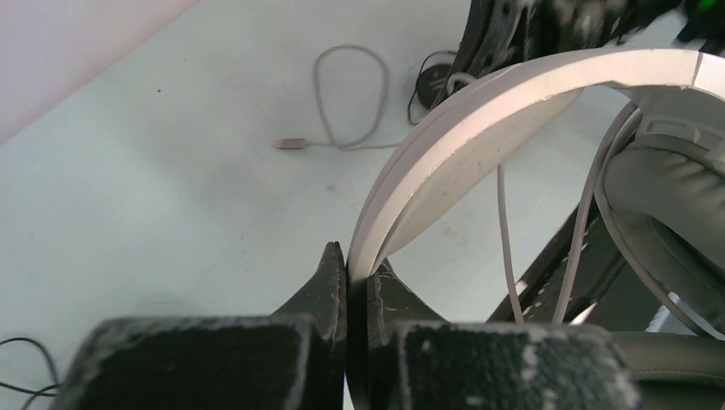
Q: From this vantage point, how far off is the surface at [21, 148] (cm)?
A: about 56 centimetres
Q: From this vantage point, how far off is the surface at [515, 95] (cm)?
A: about 10 centimetres
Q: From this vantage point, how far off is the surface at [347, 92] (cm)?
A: about 57 centimetres
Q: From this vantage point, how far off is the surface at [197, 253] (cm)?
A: about 49 centimetres
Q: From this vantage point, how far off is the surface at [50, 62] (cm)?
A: about 55 centimetres
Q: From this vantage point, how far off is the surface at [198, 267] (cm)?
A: about 49 centimetres
